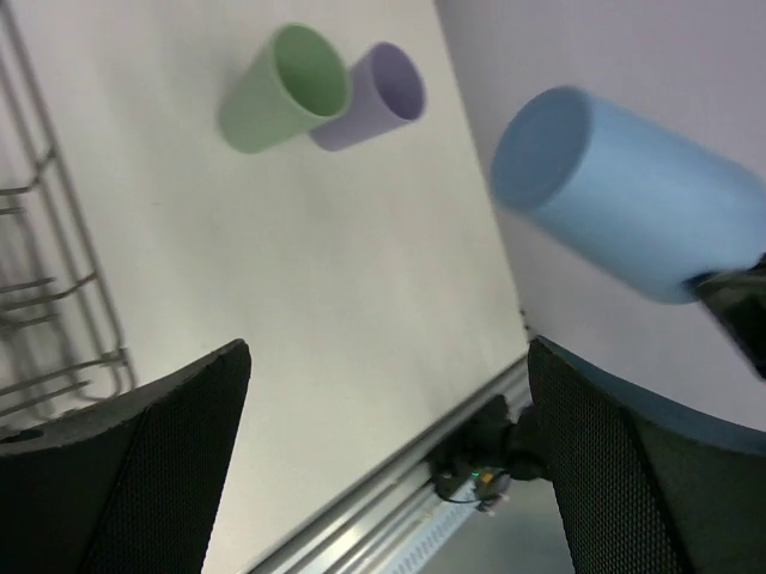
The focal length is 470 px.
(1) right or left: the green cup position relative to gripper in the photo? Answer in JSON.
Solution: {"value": "left"}
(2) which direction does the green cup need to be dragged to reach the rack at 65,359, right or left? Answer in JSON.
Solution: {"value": "left"}
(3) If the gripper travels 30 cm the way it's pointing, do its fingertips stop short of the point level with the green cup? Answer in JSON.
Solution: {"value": true}
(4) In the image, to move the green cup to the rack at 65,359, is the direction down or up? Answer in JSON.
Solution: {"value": "down"}
